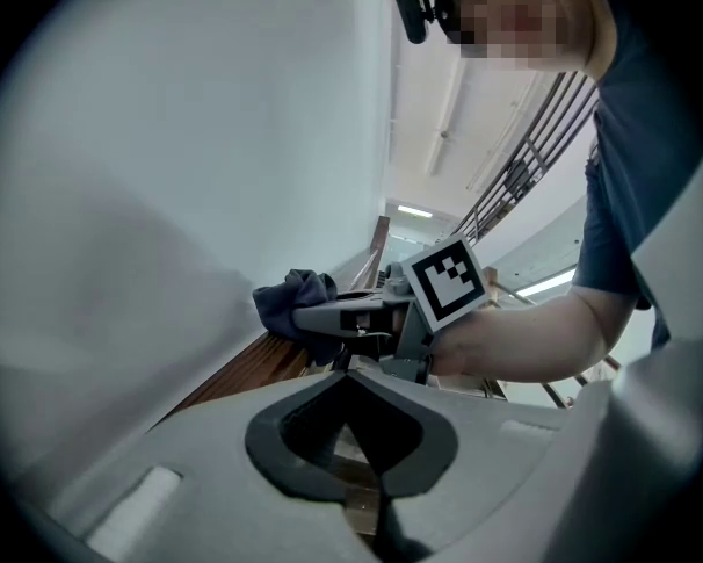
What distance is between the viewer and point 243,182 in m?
0.147

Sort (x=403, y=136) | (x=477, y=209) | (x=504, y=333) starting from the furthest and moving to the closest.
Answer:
(x=403, y=136) > (x=477, y=209) > (x=504, y=333)

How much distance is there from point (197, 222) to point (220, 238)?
31mm

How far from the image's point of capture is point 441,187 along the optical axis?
13.983 ft

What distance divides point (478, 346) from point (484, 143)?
5.158 metres

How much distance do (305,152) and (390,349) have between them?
30.3cm

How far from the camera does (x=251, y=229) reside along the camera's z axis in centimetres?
18.1

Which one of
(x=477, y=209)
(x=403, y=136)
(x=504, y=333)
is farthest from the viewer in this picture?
(x=403, y=136)

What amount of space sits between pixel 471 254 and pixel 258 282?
24.2cm

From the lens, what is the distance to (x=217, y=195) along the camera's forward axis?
0.124m

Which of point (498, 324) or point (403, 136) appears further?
point (403, 136)

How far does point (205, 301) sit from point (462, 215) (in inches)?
209.45

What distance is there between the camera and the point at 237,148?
123 mm

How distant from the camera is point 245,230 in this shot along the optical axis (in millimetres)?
171

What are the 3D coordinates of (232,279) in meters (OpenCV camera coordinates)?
(-0.129, -0.003, 0.169)

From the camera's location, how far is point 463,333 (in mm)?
142

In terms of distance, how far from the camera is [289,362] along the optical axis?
153 mm

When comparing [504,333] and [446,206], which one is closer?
[504,333]

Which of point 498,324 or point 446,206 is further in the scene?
point 446,206

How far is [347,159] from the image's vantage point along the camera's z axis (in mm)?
429

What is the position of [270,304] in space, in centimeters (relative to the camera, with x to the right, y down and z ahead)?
(-8.2, 2.3, 16.8)

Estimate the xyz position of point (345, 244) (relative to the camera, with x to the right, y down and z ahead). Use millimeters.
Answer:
(-25, -145, 671)

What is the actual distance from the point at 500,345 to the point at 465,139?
200.15 inches
